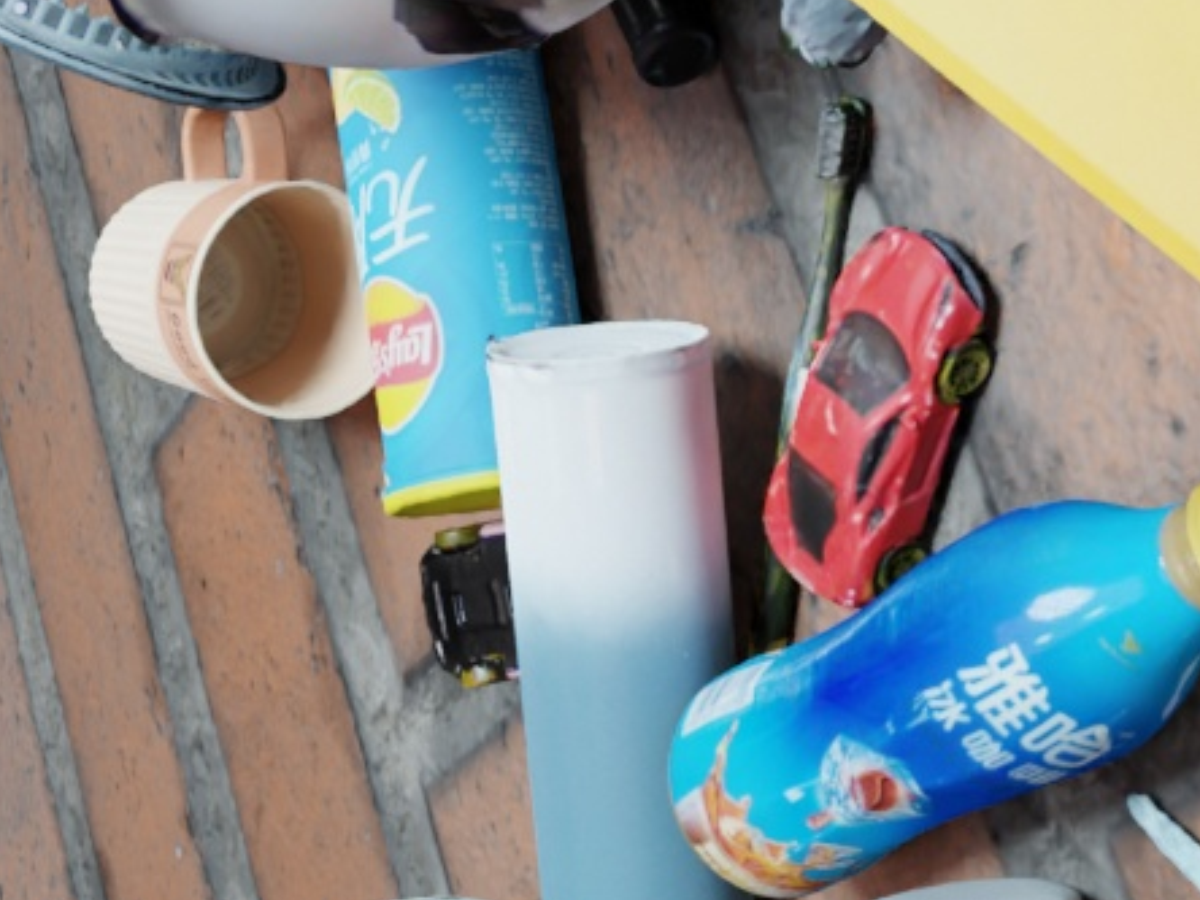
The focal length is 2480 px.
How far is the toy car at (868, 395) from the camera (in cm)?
66.5
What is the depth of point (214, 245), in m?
0.865
